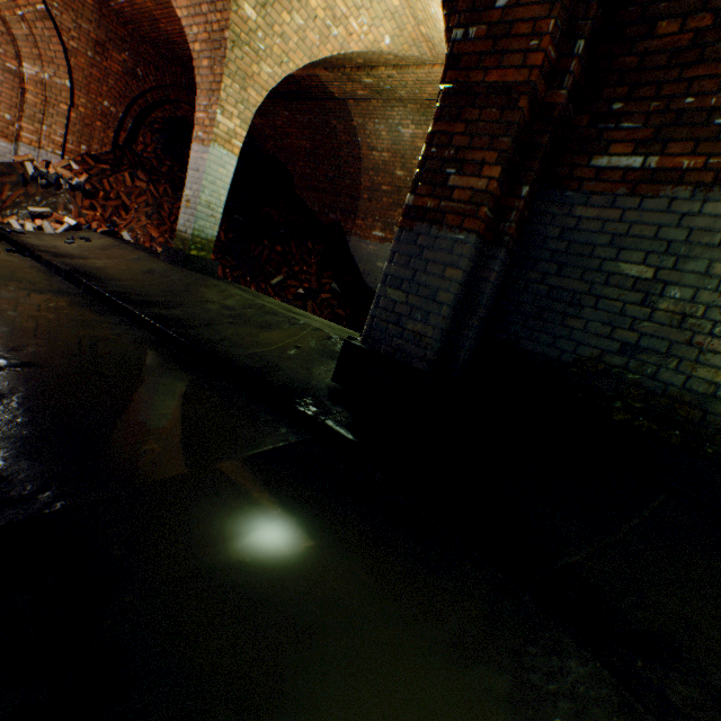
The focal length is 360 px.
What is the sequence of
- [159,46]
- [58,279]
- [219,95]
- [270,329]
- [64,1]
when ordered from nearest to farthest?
[270,329] → [58,279] → [219,95] → [64,1] → [159,46]

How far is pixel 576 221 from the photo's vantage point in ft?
9.37

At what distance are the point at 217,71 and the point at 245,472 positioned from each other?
5.76 meters

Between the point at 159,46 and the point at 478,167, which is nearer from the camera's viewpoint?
the point at 478,167

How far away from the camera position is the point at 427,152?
283 centimetres

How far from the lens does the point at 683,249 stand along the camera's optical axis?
2.44 metres

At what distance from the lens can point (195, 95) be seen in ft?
31.4

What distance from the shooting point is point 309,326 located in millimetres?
4043

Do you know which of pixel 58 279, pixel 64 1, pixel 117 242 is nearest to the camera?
pixel 58 279

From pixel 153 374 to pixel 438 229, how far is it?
238cm

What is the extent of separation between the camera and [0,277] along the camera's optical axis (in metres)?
3.69

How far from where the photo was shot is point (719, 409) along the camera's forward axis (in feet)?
7.38

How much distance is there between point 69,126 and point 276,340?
837cm

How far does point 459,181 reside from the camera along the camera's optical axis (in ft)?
8.86

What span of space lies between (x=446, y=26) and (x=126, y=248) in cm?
559

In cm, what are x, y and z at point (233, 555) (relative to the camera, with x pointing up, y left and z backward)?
(-70, 46, -130)

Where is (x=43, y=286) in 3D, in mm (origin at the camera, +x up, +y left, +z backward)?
(793, 3407, -3873)

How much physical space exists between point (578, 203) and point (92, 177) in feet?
31.3

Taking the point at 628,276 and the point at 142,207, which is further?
the point at 142,207

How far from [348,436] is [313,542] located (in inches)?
34.6

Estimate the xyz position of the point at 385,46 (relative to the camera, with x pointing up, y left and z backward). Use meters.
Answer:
(4.88, -0.39, -5.60)

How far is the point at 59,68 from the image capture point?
288 inches
